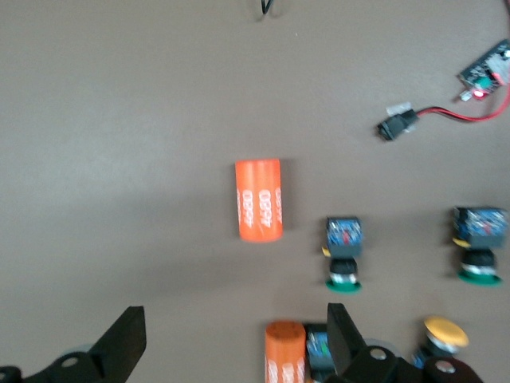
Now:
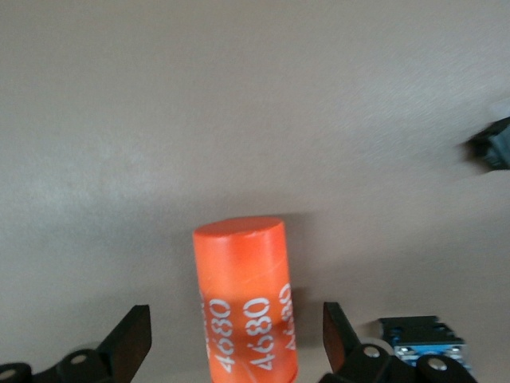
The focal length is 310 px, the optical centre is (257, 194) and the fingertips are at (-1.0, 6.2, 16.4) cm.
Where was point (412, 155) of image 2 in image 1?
[347, 132]
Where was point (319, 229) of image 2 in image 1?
[298, 168]
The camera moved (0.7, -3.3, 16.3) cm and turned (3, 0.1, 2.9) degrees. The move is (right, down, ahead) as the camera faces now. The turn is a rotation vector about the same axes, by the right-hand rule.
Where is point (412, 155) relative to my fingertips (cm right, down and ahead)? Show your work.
Same point in image 1: (347, 132)
Lens distortion: small
With the camera's turn undone = (347, 132) rotated by (-3, -0.1, -2.9) degrees = (343, 144)
Shift in x = 343 - 412 = -69 px
Pixels from centre = 343 - 257 = 86 px
Depth = (focal length * move right - pixels from centre * move ahead) / shift = (310 * 0.7 - 86 * 16.3) / (-69) = (217 - 1401.8) / (-69) = -1184.8 / (-69) = 17.2 cm
Right of the camera = (x - centre x) * depth / focal length = (412 - 257) * 17.2 / 310 = 8.6 cm
Down from the camera = (y - centre y) * depth / focal length = (155 - 194) * 17.2 / 310 = -2.2 cm
Offset = (right, down, depth) - fingertips = (8.6, -2.2, 17.2) - (-1.0, 6.2, 16.4) = (9.6, -8.4, 0.8) cm
If I closed now, would that point be between the fingertips? no
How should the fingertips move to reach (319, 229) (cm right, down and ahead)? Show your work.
Same point in image 1: (298, 168)
Lens distortion: small
With the camera's turn undone = (298, 168) rotated by (-3, -0.1, -2.9) degrees = (296, 182)
Shift in y = 182 - 229 = -47 px
Pixels from centre = 182 - 194 = -12 px
Depth = (focal length * move down - pixels from centre * move ahead) / shift = (310 * (-3.3) - (-12) * 16.3) / (-47) = (-1023 - (-195.6)) / (-47) = -827.4 / (-47) = 17.6 cm
Right of the camera = (x - centre x) * depth / focal length = (319 - 257) * 17.6 / 310 = 3.5 cm
Down from the camera = (y - centre y) * depth / focal length = (229 - 194) * 17.6 / 310 = 2.0 cm
Offset = (right, down, depth) - fingertips = (3.5, 2.0, 17.6) - (-1.0, 6.2, 16.4) = (4.5, -4.2, 1.2) cm
If I closed now, would that point be between the fingertips? no
